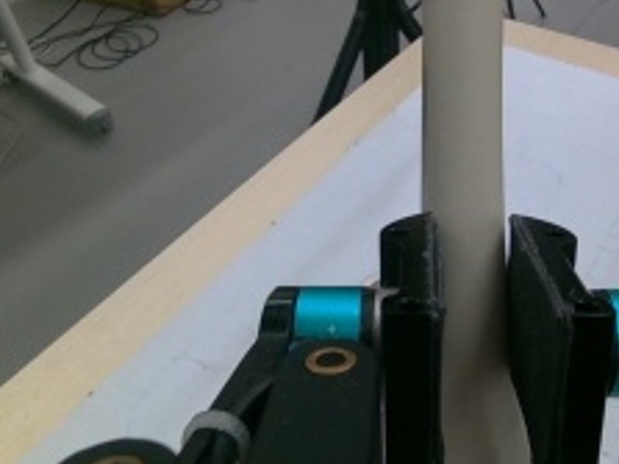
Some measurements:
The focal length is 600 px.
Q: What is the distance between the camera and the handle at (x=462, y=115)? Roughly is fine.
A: ~9 centimetres
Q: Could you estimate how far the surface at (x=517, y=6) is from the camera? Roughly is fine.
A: ~205 centimetres
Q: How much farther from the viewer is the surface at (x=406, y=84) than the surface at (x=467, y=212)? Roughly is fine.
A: ~60 centimetres
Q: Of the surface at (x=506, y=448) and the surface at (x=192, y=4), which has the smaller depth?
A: the surface at (x=506, y=448)
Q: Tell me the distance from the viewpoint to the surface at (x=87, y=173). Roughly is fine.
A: ~167 centimetres
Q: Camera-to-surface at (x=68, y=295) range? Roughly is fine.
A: ~139 centimetres
